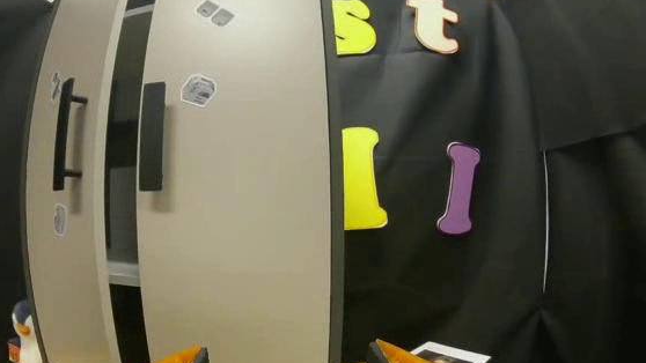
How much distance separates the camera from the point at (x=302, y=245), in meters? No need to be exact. Its depth is about 0.35 m.
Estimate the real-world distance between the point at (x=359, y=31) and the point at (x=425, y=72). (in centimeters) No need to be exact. Looks like 22 cm.
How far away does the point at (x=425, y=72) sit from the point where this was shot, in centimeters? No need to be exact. About 92 cm.
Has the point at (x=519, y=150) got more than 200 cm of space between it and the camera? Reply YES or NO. NO.
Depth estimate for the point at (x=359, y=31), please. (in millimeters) The camera is 910 mm from the point at (x=359, y=31).
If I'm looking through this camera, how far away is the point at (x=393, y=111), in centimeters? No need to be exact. The depth is 90 cm.
